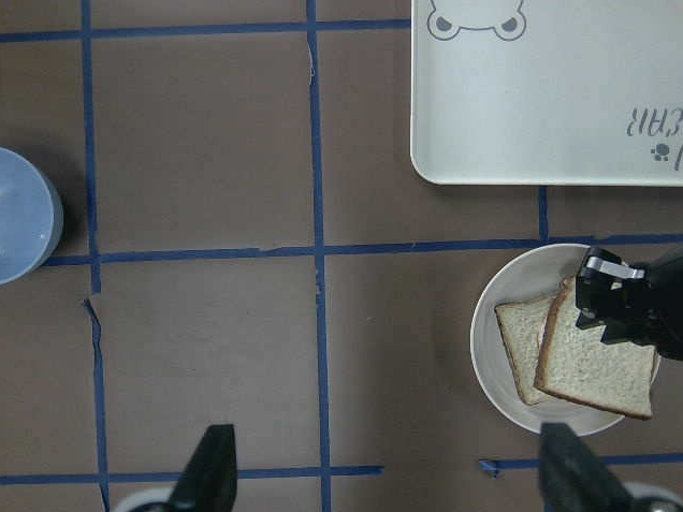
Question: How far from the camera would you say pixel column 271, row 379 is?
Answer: 531 millimetres

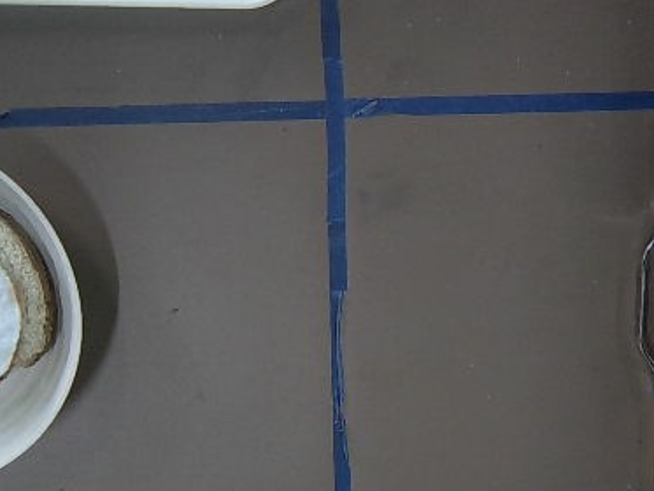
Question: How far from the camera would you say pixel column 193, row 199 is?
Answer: 453 millimetres

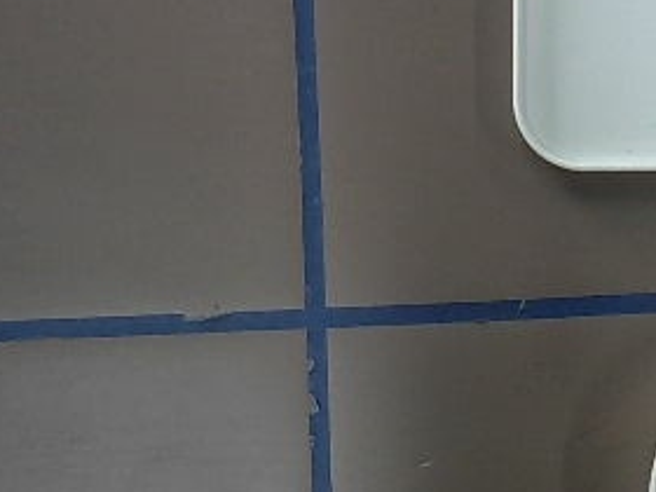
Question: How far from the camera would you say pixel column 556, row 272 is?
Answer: 524 millimetres

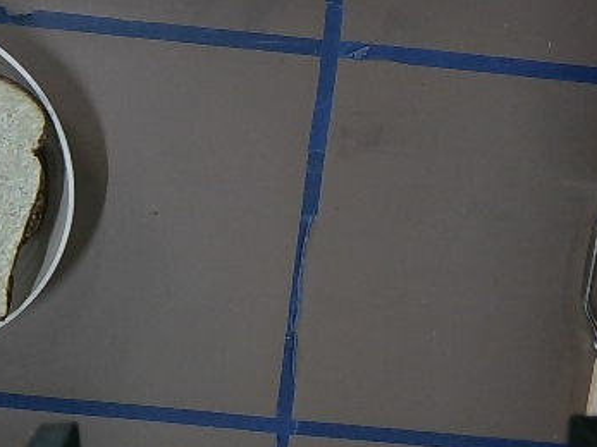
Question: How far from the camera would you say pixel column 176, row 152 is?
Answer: 470 millimetres

